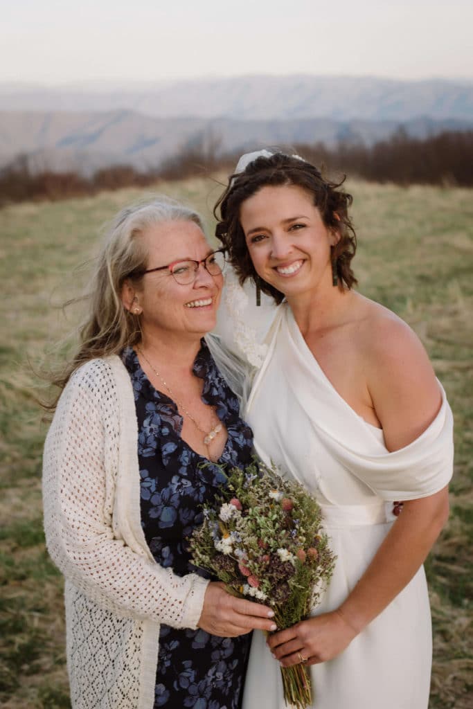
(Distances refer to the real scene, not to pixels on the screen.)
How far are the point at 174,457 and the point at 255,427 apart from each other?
38 centimetres

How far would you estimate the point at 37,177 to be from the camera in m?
21.9

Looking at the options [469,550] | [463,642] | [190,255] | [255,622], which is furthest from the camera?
[469,550]

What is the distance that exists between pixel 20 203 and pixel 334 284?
20389 mm

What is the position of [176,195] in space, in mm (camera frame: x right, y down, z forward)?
(-275, -727, 3104)

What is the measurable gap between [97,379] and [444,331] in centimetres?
756

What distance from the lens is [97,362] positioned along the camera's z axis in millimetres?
2590

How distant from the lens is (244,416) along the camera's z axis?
9.36 feet

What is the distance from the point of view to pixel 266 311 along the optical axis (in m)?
3.00

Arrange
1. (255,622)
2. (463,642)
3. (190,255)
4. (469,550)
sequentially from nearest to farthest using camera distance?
1. (255,622)
2. (190,255)
3. (463,642)
4. (469,550)

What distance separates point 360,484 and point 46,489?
115 cm

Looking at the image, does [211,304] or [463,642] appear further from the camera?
[463,642]

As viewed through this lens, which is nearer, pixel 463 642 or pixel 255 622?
pixel 255 622

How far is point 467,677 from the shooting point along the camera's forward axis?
378cm

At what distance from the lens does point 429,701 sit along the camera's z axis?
365 cm

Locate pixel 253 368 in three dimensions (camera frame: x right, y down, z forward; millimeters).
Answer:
(76, 59, 2969)

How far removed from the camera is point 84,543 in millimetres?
2352

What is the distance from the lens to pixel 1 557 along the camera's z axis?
4984 mm

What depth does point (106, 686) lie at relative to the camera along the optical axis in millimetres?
2580

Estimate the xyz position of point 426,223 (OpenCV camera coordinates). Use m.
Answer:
(4.50, -3.10, 16.03)

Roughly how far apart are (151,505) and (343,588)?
768mm

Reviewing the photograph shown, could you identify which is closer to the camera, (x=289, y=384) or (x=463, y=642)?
(x=289, y=384)

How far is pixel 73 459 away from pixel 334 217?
1353 mm
